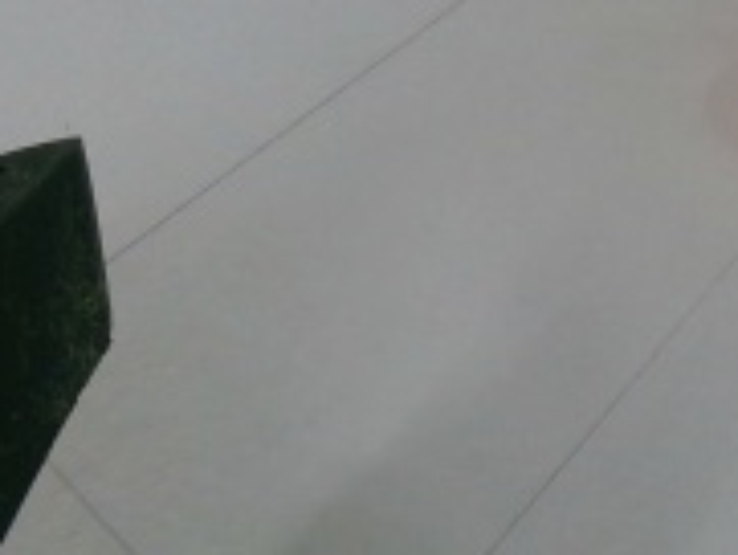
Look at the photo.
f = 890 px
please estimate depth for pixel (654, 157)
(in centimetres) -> 19.1
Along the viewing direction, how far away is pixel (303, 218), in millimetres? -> 183
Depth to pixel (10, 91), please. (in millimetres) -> 204
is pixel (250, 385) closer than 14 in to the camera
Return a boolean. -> True
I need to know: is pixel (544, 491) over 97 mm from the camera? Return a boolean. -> True
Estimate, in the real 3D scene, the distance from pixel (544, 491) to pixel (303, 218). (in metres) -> 0.073
